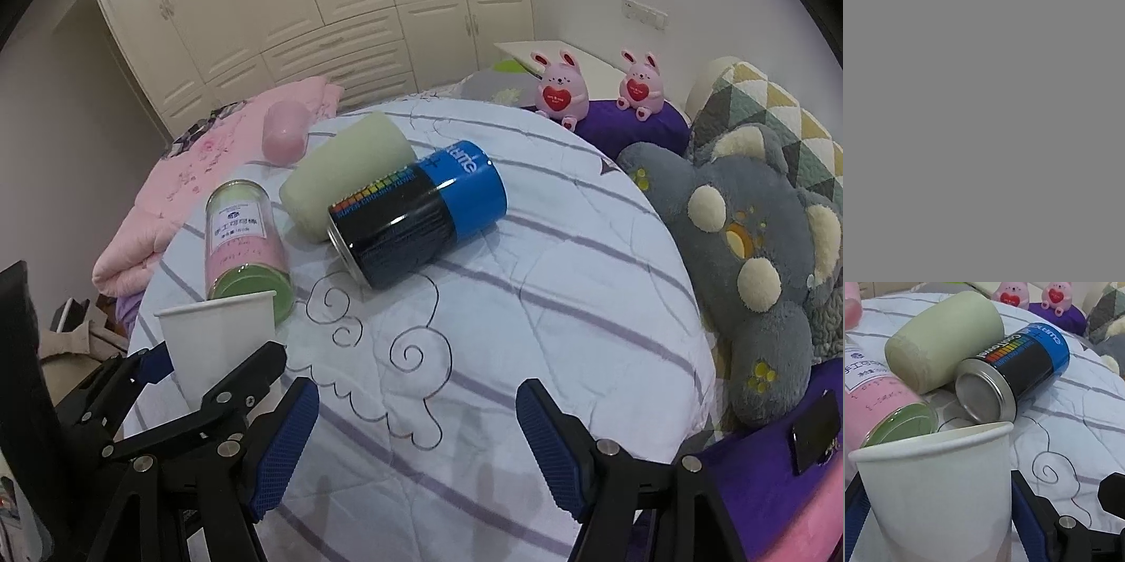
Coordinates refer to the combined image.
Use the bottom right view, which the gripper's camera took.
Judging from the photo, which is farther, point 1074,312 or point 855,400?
point 1074,312

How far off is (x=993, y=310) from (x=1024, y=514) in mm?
193

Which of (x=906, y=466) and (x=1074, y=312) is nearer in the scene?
(x=906, y=466)

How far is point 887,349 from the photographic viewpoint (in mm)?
192

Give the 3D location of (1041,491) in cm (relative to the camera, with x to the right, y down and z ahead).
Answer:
(4.4, 5.2, 17.7)

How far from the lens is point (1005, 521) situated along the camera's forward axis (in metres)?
0.094

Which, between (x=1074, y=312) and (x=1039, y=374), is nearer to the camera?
(x=1039, y=374)

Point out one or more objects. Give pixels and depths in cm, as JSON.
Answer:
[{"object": "blue-and-black can", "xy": [1017, 366], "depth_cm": 17.8}, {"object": "pale green cylinder", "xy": [942, 342], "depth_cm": 19.1}, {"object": "pink-and-green jar", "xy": [860, 385], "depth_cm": 13.0}, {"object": "white paper cup", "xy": [942, 518], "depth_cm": 7.7}]

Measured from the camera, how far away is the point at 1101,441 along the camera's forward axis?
0.728ft

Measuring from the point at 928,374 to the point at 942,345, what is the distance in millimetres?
27

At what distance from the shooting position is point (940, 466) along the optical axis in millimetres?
75

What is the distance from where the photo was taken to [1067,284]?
718 millimetres

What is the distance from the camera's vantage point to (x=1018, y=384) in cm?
17.4

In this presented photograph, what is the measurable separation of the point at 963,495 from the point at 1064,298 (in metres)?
0.859

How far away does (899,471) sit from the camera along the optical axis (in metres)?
0.073

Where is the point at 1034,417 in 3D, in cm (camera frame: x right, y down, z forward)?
(4.7, -0.4, 22.5)

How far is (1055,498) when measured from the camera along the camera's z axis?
0.175 metres

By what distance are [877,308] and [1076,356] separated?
309mm
